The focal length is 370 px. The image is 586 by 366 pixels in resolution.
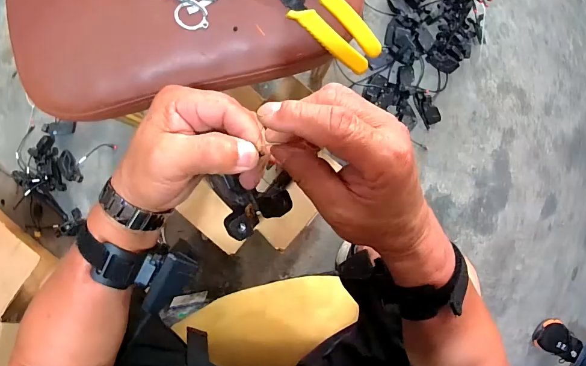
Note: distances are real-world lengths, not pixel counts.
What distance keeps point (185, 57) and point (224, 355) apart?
446mm

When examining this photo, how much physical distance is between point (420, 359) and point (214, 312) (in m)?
0.36

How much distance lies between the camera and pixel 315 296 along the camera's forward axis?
22.67 inches

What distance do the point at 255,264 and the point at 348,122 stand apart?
0.66m

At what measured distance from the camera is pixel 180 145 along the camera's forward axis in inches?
8.51

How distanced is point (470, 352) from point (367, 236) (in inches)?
6.56

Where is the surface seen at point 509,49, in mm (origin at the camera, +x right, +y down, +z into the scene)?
(582, -324, 797)

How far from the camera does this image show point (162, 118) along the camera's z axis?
0.23 metres

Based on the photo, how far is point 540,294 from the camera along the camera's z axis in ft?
3.04

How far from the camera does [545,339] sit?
946 mm

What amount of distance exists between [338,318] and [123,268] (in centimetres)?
39.0

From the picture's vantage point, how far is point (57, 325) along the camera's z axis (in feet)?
0.81

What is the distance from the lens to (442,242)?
0.877 feet

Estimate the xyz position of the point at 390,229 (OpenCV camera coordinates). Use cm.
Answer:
(6.4, 3.0, 23.5)

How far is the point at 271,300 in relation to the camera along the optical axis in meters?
0.57

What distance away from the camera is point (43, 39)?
0.969ft

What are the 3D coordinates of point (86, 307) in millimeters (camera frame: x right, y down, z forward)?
(-161, 104, 253)

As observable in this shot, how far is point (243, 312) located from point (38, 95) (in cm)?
43.0
